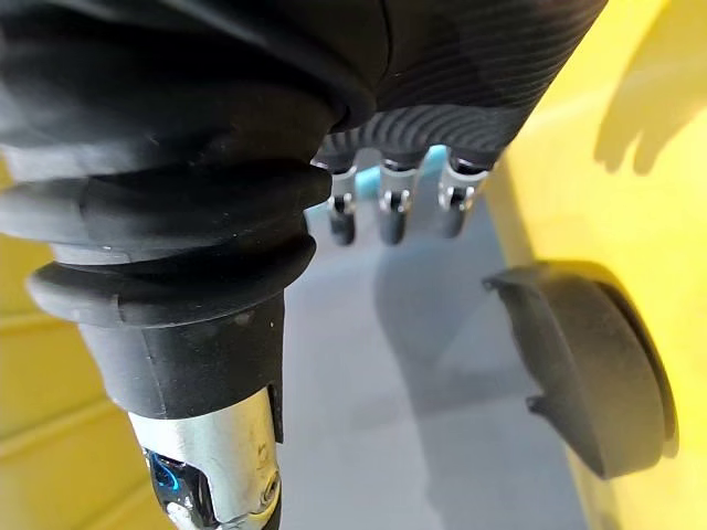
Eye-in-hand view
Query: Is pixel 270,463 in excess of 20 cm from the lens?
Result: no
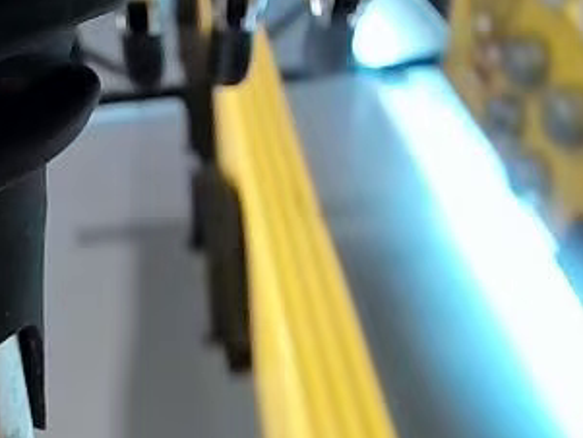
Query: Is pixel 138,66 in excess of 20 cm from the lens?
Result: no
